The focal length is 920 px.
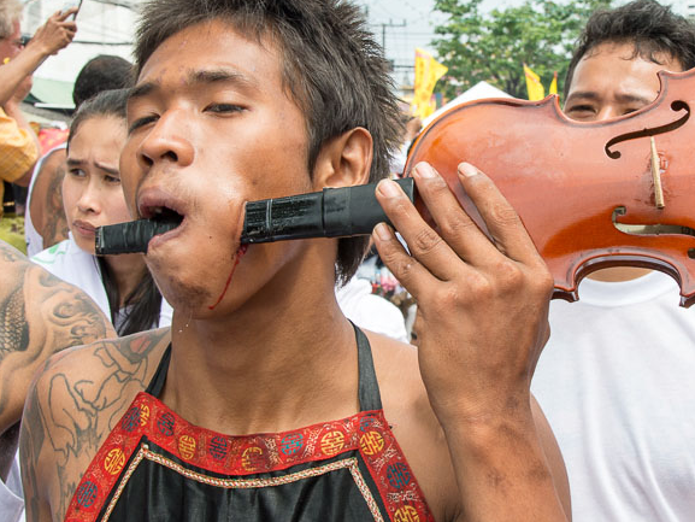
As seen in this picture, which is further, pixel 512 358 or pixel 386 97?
pixel 386 97

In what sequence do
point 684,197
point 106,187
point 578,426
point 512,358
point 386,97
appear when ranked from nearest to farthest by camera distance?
point 512,358
point 684,197
point 386,97
point 578,426
point 106,187

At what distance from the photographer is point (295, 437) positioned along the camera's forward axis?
1680mm

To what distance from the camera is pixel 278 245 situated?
5.47 feet

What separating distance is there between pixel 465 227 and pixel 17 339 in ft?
4.20

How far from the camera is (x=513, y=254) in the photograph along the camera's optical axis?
1.34 metres

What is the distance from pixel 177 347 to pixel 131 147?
0.40 meters

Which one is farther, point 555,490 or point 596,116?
point 596,116

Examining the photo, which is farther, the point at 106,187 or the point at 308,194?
the point at 106,187

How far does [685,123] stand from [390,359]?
686 mm

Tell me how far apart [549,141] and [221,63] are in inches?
24.2

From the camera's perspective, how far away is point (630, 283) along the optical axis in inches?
99.3

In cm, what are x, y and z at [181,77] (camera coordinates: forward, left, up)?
(168, 30, 33)

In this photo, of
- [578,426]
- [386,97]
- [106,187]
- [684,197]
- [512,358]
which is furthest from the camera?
[106,187]

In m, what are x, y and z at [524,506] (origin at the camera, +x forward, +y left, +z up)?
(1.32, -0.25, -0.35)

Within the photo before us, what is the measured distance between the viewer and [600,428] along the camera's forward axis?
7.96 ft

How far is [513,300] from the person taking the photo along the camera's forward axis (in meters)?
1.31

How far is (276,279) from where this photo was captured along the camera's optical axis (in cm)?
171

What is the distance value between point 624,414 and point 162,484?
1.29 m

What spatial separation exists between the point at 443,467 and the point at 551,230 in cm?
46

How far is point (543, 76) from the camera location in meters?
43.8

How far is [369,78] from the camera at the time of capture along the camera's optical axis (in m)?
1.99

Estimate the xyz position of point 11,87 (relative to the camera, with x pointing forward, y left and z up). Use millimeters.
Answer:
(4693, 1734, 895)
